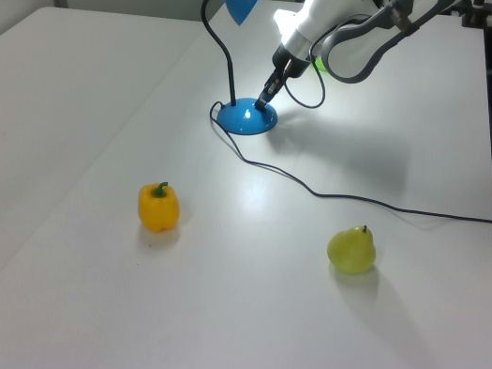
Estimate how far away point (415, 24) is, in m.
0.947
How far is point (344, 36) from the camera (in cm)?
99.8
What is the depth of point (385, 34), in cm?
96.6
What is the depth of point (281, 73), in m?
1.180
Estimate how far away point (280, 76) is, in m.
1.185
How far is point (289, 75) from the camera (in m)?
1.180
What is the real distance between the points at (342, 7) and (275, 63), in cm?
19.2
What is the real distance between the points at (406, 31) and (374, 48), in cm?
5.8
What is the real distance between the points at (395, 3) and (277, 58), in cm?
29.3
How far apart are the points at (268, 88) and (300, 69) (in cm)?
7.7
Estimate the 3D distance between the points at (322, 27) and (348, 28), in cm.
7.7
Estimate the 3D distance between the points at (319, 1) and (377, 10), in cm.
11.2
